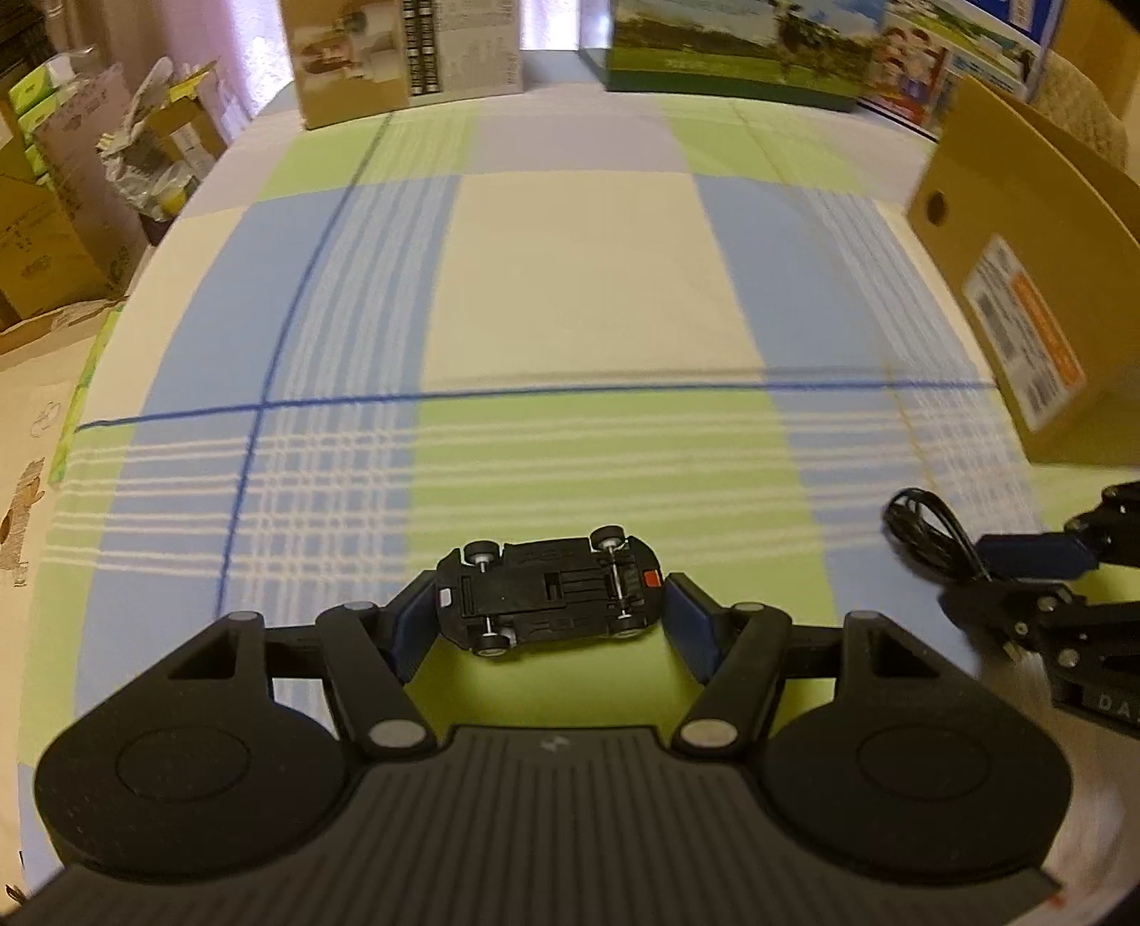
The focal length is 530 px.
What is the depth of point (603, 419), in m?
0.21
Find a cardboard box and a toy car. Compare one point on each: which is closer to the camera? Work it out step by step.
Cardboard box: pixel (362, 59), depth ~ 30.1 cm
Toy car: pixel (576, 586), depth ~ 14.7 cm
Compare the depths: 14.7 < 30.1
Closer: toy car
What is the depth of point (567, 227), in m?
0.27
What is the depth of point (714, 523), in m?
0.18
